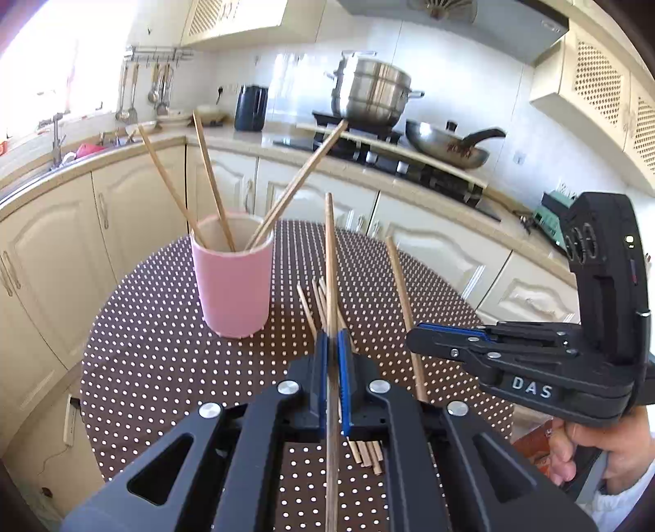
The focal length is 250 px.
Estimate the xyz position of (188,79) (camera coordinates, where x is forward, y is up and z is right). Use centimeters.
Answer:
(103.2, 121.6, -88.1)

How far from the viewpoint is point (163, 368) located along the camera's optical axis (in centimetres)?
20.6

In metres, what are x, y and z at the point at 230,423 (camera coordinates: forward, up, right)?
(0.065, -0.047, -0.031)

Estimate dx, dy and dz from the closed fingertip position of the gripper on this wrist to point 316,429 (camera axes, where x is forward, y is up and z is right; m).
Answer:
(-0.064, -0.013, -0.004)

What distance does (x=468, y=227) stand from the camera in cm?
58.9

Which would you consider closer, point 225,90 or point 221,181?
point 221,181

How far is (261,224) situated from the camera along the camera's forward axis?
0.24 metres

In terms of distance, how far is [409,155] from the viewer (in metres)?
0.68

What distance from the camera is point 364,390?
80 mm

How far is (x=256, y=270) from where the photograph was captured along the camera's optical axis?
0.22m

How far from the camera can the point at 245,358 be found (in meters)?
0.24

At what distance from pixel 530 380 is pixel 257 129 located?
1.25m

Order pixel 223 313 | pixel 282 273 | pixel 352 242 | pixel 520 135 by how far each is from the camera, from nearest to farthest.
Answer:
pixel 223 313
pixel 282 273
pixel 352 242
pixel 520 135

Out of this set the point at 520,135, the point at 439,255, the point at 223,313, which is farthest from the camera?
the point at 520,135

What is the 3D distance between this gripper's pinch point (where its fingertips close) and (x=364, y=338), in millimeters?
182

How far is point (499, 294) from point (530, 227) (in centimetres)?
35.3

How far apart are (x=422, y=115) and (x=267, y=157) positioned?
749mm

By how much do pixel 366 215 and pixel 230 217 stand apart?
19.82 inches

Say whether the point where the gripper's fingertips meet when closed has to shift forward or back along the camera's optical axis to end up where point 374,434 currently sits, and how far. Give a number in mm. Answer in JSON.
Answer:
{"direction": "back", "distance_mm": 65}

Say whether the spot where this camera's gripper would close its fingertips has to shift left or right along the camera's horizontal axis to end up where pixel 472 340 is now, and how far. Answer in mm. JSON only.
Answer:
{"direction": "right", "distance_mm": 77}

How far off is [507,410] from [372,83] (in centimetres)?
92.4

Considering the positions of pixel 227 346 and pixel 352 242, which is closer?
pixel 227 346

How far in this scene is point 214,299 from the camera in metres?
0.23

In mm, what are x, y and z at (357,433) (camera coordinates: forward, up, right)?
(66, -49, 9)

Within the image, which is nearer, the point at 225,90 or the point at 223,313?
the point at 223,313

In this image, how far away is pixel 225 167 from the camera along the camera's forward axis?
81.1 cm

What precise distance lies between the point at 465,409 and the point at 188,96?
1.83 meters
